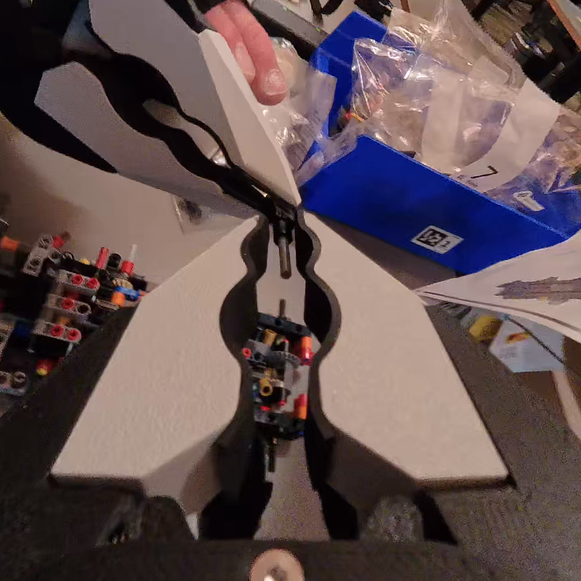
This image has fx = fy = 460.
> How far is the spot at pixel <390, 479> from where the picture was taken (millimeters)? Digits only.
67
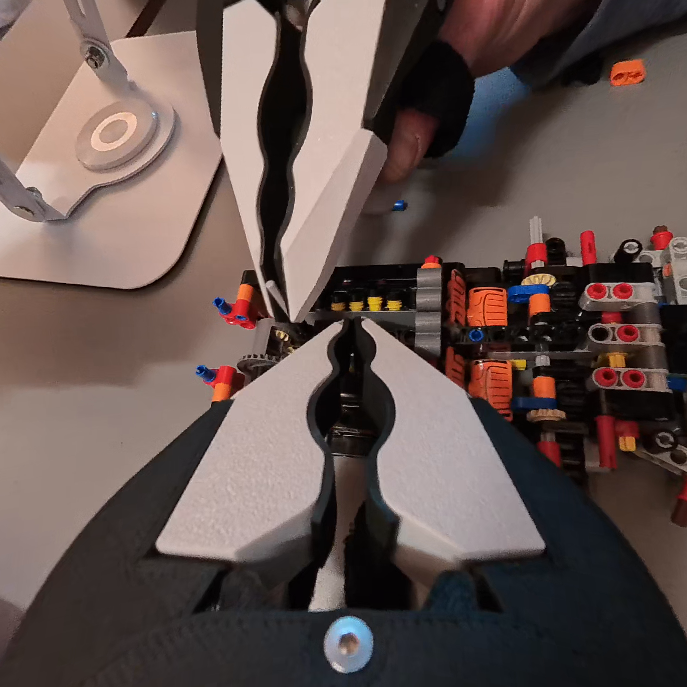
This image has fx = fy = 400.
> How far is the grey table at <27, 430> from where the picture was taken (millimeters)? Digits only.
218
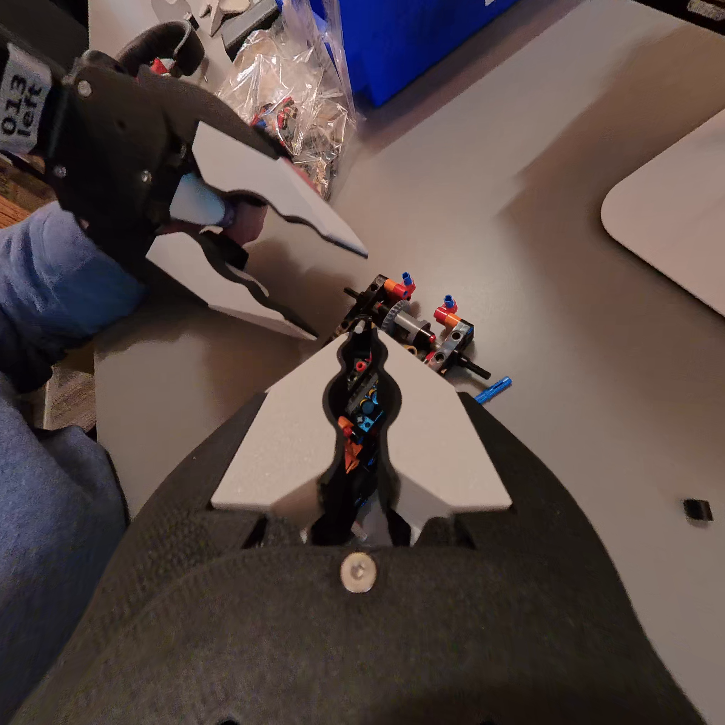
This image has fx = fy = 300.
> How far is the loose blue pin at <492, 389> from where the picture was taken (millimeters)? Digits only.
179
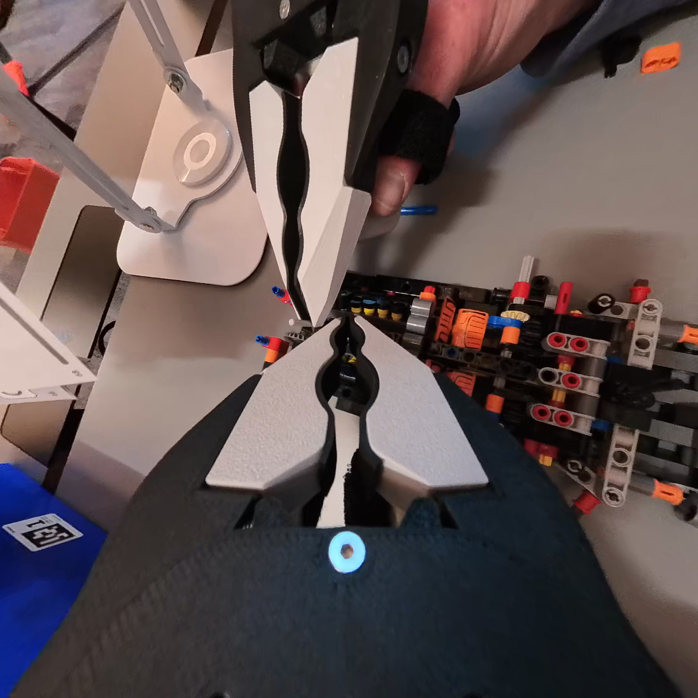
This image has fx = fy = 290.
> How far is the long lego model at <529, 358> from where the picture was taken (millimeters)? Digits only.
138
